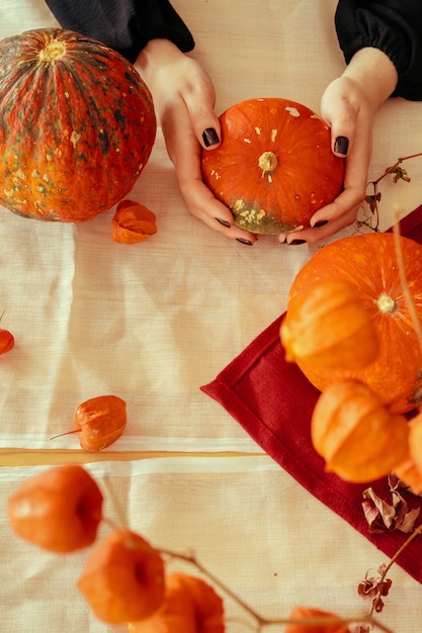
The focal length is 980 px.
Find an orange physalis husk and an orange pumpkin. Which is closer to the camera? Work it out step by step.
Orange physalis husk: at (357, 433), depth: about 51.9 cm
Orange pumpkin: at (272, 165), depth: about 87.2 cm
Depths: 51.9 < 87.2
Closer: orange physalis husk
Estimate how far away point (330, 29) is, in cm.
107.2
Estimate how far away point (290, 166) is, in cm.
87.7
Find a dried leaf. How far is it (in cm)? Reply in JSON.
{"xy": [389, 511], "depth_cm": 82.4}
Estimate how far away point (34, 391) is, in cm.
87.2
